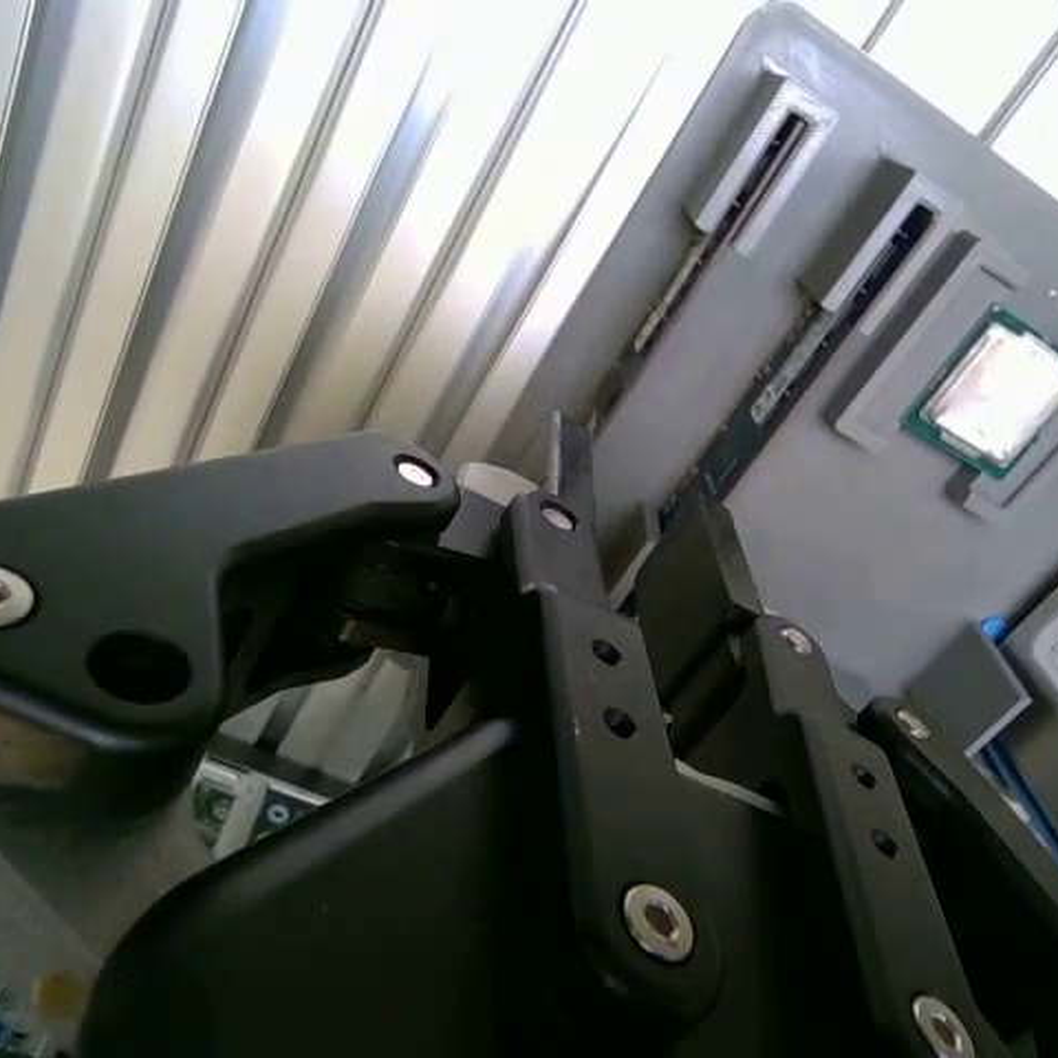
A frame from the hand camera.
breadth of the processor chip near 1006,384: 3.5 centimetres.
the processor chip near 1006,384 distance to camera: 22.5 centimetres.
